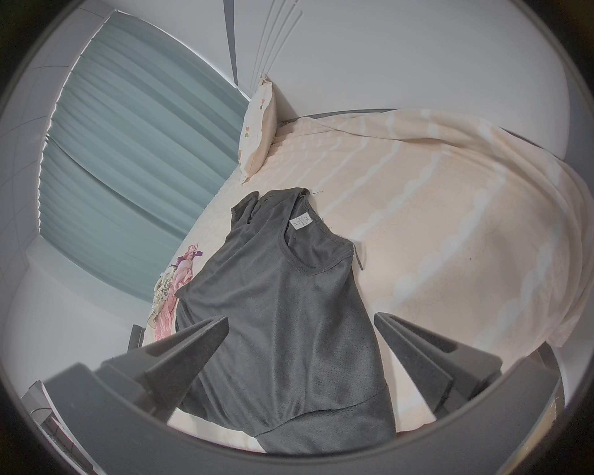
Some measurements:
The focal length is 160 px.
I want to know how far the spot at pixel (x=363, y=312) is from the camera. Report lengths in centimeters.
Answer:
12.2 centimetres
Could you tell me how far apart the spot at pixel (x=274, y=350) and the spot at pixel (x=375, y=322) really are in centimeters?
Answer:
13.0 centimetres
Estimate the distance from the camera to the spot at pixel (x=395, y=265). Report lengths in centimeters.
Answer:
13.3 centimetres
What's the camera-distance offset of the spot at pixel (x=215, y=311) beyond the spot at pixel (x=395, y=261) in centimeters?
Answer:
17.1 centimetres
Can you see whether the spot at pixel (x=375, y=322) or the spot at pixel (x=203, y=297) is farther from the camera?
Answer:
The spot at pixel (x=203, y=297)
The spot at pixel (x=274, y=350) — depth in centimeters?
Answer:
16.0 centimetres
